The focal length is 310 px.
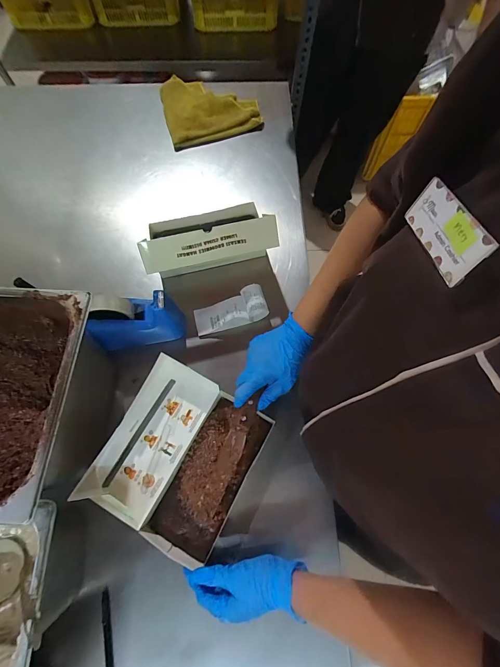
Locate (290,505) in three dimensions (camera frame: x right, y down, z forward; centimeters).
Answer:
(6.3, 26.7, 48.6)

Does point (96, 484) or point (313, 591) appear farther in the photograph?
point (96, 484)

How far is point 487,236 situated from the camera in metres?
0.17

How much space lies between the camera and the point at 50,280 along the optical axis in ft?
2.93

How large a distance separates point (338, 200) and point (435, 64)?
2.145 ft

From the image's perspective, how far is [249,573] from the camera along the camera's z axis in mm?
390

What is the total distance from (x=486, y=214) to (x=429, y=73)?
1750 mm

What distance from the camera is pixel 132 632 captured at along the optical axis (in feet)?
1.39

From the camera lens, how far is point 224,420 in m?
0.51

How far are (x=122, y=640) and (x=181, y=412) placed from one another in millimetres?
299

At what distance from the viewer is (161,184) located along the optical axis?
2.680 ft

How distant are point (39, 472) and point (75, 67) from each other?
208.1 cm

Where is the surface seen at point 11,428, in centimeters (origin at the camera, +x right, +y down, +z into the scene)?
(-34.6, 13.7, 45.3)

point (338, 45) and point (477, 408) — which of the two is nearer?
point (477, 408)

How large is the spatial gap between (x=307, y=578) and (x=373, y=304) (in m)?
0.34

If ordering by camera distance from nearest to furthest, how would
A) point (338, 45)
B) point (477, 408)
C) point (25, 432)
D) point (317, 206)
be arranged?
point (477, 408), point (25, 432), point (338, 45), point (317, 206)

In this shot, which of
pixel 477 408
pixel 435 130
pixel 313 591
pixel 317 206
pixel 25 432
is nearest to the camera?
pixel 477 408

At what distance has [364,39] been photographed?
98.2 centimetres

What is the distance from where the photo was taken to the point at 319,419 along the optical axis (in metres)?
0.32

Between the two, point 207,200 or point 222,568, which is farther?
point 207,200

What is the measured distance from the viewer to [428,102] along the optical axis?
4.509ft

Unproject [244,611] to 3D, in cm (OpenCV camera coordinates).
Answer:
(-0.7, 33.7, 38.0)

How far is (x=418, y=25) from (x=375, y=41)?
0.22 m
